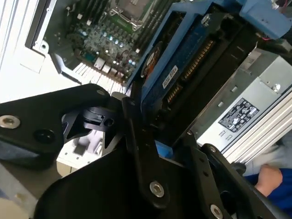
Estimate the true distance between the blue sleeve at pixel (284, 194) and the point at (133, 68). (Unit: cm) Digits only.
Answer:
95.1
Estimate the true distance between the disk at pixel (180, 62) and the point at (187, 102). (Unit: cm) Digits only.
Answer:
2.4
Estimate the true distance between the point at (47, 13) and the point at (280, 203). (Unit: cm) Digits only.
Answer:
114.0
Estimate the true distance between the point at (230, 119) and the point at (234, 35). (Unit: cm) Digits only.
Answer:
29.9
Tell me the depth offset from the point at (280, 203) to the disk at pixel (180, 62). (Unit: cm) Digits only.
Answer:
-74.8
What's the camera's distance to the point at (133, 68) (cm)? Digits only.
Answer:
44.4
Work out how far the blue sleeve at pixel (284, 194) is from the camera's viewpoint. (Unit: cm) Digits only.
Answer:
85.8
